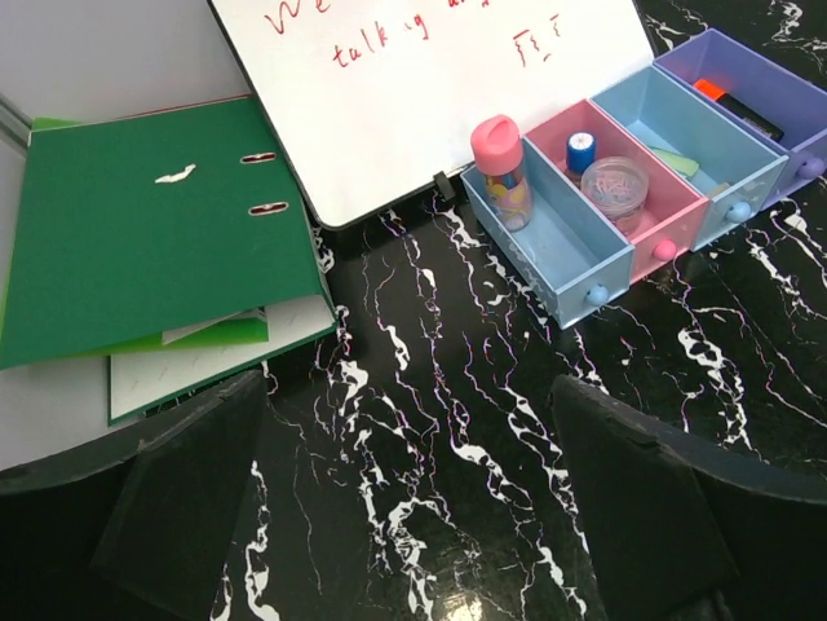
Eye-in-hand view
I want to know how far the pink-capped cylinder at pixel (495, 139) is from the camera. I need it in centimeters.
Around 42.5 cm
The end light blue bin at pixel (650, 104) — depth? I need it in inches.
Around 20.6 in
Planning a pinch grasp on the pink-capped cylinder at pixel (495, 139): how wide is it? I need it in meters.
Around 0.037 m
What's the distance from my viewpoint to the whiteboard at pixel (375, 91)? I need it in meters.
Around 0.543 m
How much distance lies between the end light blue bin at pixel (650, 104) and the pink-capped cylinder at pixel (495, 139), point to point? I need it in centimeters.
Around 21.7 cm
